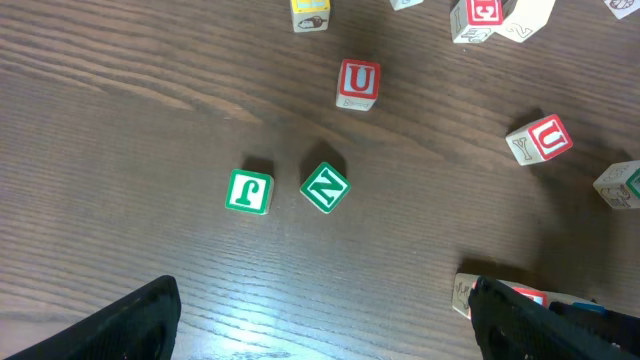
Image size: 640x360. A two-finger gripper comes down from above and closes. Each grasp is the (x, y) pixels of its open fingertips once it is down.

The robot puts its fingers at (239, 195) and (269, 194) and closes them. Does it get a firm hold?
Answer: No

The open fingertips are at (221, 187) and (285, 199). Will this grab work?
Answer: Yes

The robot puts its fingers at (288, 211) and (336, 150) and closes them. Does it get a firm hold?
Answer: Yes

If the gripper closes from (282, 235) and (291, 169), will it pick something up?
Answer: No

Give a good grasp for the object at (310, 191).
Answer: [[300, 168], [347, 210]]

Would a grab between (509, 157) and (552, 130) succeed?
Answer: Yes

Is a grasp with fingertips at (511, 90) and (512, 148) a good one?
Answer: No

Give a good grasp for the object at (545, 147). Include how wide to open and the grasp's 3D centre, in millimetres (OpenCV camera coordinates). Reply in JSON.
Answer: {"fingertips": [[527, 114], [528, 172]], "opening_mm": 52, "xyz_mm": [181, -33, 283]}

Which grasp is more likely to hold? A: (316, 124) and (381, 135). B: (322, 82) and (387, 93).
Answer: B

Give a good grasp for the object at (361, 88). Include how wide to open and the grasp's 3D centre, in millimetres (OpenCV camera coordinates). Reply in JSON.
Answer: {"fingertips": [[324, 86], [385, 94]], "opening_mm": 53, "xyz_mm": [28, -77, 277]}

